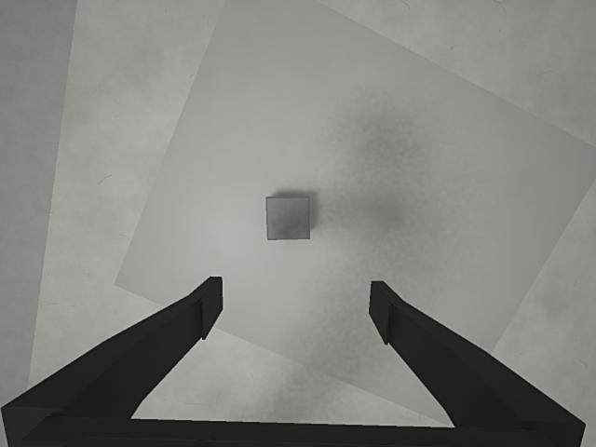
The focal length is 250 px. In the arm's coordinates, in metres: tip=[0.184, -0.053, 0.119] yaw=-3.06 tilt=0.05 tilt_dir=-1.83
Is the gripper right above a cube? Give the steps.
Cube: pixel (288, 217)
Spot straight below the gripper: (295, 243)
Error right in the picture ≈ -0.007 m
Error up in the picture ≈ 0.032 m
Picture right, in the arm's axes = (cos(yaw), sin(yaw)) = (cos(-3.06), sin(-3.06)) = (-0.997, -0.082)
Picture up, in the arm's axes = (-sin(yaw), cos(yaw)) = (0.082, -0.997)
Move = error right × picture right + error up × picture up = -0.007 × (-0.997, -0.082) + 0.032 × (0.082, -0.997) = (0.010, -0.031) m
Target = tip + move = (0.184, -0.053) + (0.010, -0.031) = (0.194, -0.084) m
Length of the move = √(0.010² + (-0.031)²) = 0.033 m
Lined up (within 0.02 m)? 0.033 ≥ 0.02, so no
